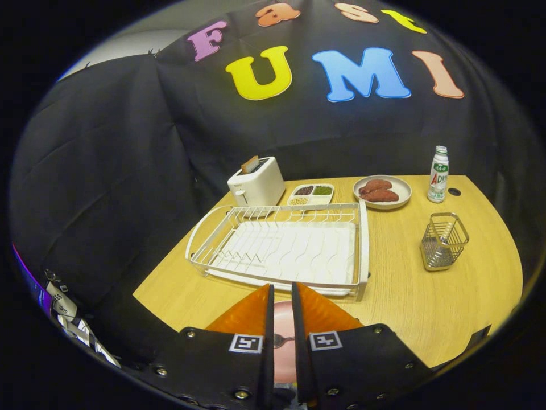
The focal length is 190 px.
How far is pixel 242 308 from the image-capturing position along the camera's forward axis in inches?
3.88

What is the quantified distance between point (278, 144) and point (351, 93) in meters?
0.41

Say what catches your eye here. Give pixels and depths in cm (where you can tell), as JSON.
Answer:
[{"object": "spoon", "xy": [281, 340]}, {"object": "small silver wire-mesh basket", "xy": [444, 242]}, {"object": "light wooden desk", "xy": [424, 307], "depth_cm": 19.0}, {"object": "white wire dish rack", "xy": [364, 245]}]

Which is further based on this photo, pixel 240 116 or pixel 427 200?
pixel 240 116

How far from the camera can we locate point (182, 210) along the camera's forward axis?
101.6 cm

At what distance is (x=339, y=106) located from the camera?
1.972 feet

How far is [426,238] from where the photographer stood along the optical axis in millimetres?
285

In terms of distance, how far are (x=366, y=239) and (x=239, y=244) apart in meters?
0.36

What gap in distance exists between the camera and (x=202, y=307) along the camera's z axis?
341 mm

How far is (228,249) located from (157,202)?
2.163ft

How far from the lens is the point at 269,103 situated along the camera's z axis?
0.69 m

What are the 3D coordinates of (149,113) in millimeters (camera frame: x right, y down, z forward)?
(-699, -600, 752)

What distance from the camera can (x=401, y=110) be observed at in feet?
1.66

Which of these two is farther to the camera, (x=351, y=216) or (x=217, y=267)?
(x=351, y=216)

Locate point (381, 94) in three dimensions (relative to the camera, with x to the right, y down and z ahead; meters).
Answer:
(0.407, -0.497, 0.505)

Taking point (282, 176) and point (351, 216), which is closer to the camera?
point (351, 216)

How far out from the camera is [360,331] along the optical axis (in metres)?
0.06

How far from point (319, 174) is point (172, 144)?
0.84 metres
